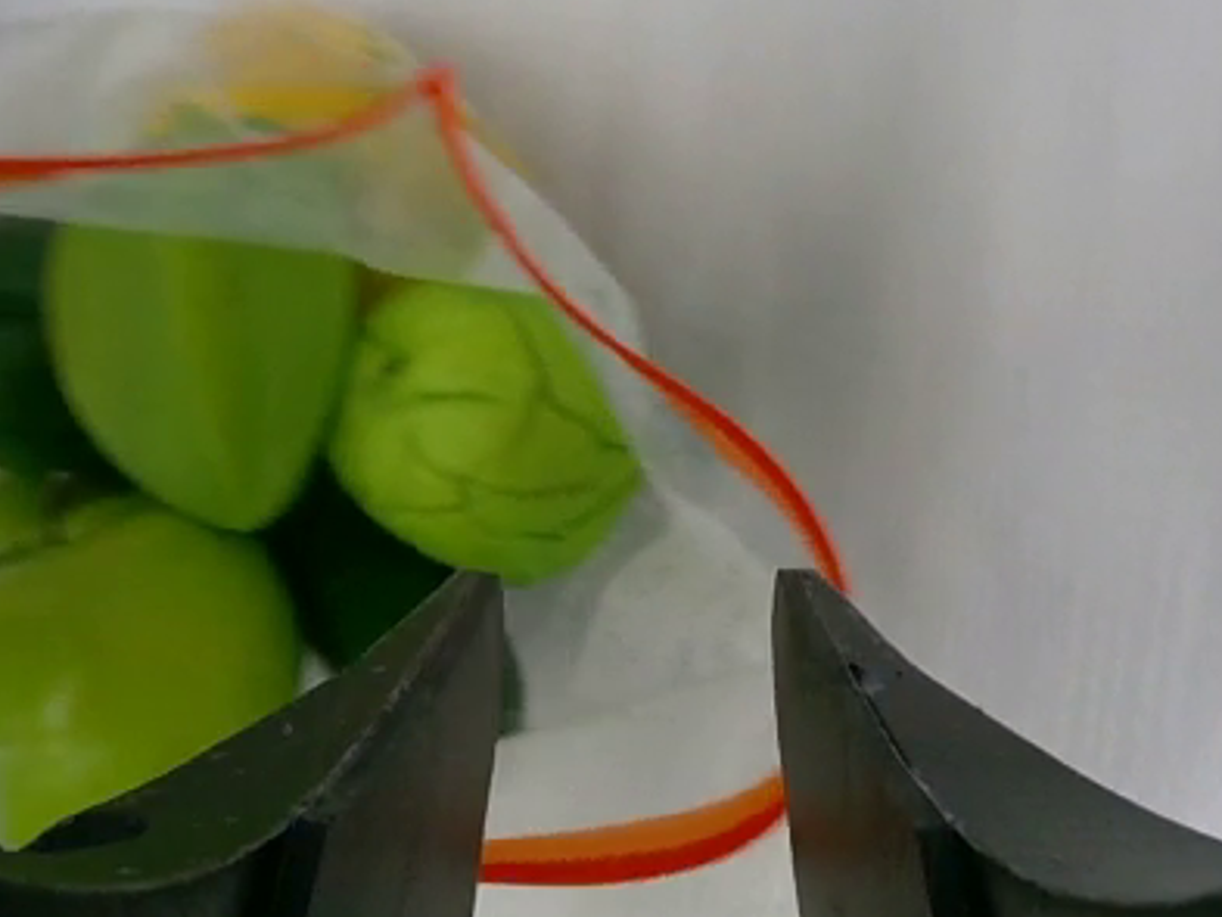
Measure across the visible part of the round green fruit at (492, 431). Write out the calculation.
True span ≈ 6.3 cm
Endpoints: (351, 394), (639, 470)
Span in the image = √((639 − 351)² + (470 − 394)²) = 298 px
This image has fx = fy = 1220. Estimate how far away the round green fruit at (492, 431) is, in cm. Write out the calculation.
Distance = focal length × true span / span in the image = 1220 × 6.3 / 298 = 25.8 cm
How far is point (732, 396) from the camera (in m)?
0.305
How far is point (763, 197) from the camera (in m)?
0.309
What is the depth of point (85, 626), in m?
0.233
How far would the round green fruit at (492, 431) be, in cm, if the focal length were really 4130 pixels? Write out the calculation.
Distance = focal length × true span / span in the image = 4130 × 6.3 / 298 = 87.3 cm
